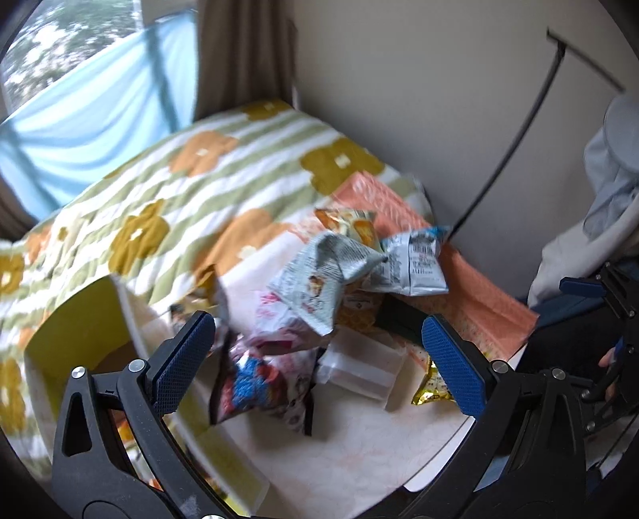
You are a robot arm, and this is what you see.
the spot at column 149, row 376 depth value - 6 centimetres
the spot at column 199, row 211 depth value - 66 centimetres
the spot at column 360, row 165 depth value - 78 centimetres
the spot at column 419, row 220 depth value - 38 centimetres
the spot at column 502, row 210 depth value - 65 centimetres
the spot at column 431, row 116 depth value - 70 centimetres
